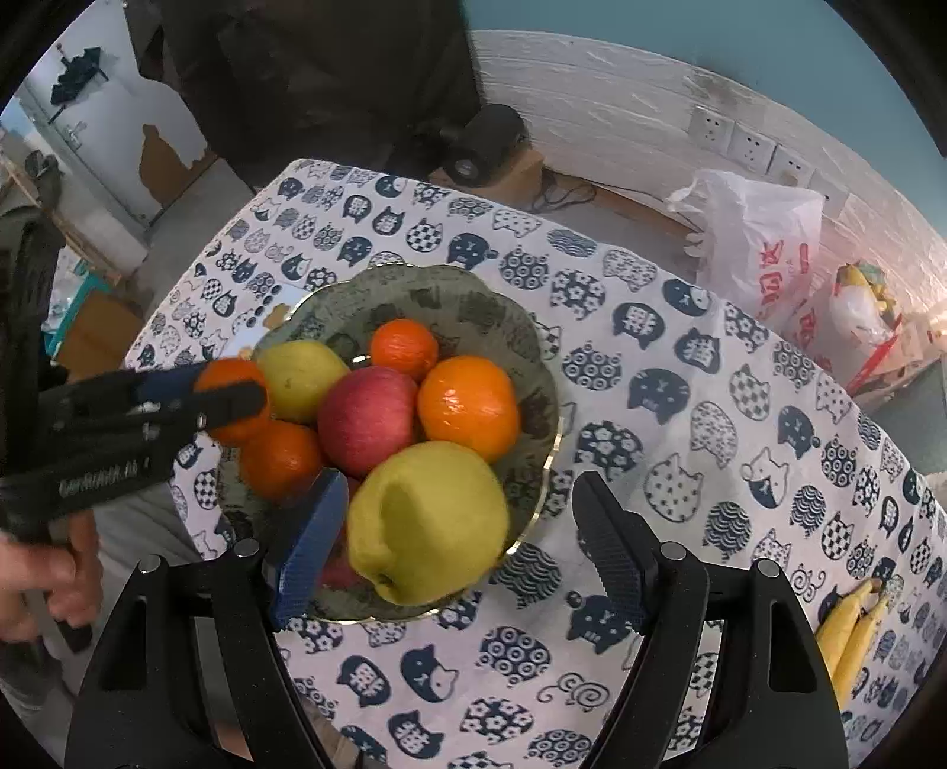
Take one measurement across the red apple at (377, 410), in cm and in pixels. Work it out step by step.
Real size: about 6.8 cm
Edge pixels: (321, 449), (416, 384)
Size in pixels = sqrt((416 - 321)^2 + (449 - 384)^2) = 115 px
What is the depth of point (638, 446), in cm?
19.3
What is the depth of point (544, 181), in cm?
81.8
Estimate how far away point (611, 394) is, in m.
0.22
